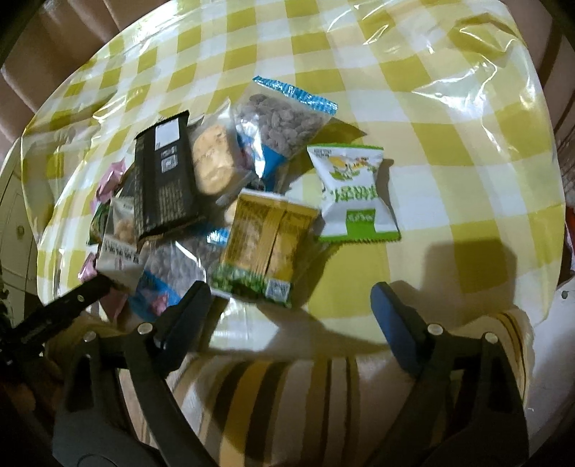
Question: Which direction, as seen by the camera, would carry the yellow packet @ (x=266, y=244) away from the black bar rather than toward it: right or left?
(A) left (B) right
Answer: (B)

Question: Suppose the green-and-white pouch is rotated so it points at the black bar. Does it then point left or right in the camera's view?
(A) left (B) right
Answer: (A)

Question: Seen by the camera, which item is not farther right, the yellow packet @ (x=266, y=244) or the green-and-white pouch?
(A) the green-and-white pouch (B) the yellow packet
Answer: (B)

